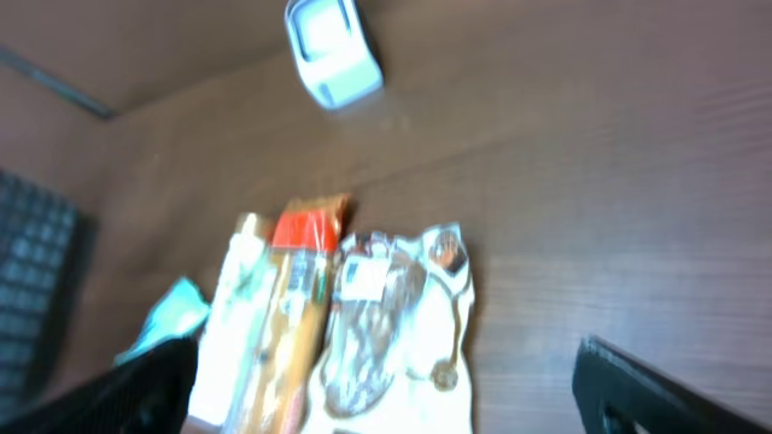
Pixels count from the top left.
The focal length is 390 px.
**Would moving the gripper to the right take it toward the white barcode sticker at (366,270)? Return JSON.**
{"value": false}

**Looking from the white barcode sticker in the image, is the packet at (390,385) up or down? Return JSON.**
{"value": "down"}

